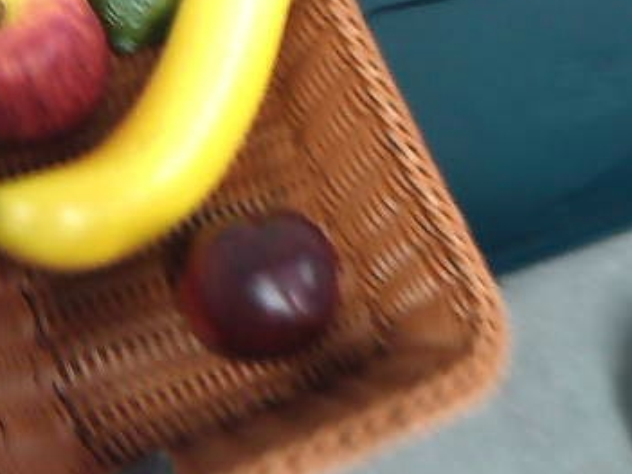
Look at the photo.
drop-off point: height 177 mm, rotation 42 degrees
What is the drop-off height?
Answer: 177 mm
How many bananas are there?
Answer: One
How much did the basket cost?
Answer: I can't tell the basket's price from the photo.
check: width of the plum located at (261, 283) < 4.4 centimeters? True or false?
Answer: false
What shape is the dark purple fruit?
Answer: Round
